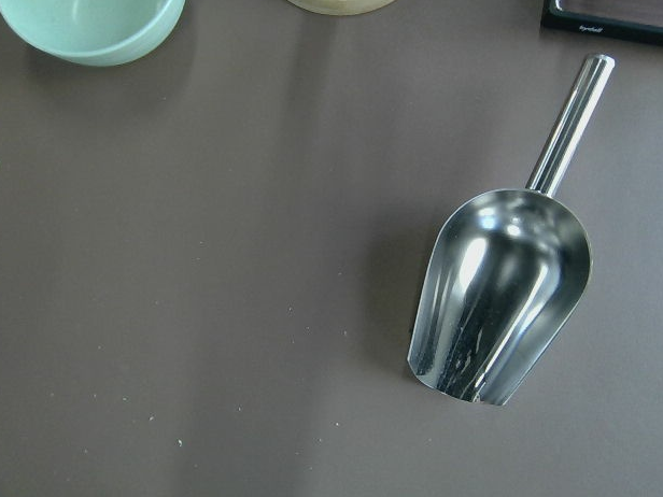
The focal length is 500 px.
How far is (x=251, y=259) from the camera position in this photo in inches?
14.28

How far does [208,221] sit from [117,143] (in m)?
0.094

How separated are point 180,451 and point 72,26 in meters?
0.326

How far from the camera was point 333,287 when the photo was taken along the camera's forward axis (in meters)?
0.357

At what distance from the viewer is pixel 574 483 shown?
13.14 inches

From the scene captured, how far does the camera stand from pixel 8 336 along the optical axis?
0.369 meters

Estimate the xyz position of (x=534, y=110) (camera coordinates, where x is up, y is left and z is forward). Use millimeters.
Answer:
(100, -147, 359)

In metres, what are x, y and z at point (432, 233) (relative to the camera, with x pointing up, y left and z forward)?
(0.010, -0.072, 0.356)

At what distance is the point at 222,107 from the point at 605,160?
281 millimetres

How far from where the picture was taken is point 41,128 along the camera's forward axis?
1.257 ft

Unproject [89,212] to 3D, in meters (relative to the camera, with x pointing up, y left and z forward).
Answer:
(0.027, 0.182, 0.374)

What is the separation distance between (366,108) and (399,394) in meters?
0.208

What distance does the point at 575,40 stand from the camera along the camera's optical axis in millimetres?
362

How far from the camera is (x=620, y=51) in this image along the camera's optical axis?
0.360 metres

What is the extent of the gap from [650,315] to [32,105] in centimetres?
48.0

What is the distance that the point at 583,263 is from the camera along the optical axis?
0.306m

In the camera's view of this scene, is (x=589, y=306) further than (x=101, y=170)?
No

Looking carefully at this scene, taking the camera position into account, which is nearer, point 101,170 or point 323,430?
point 323,430

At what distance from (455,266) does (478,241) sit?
0.073 feet

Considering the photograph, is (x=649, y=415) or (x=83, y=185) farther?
(x=83, y=185)

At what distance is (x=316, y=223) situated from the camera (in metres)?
0.362
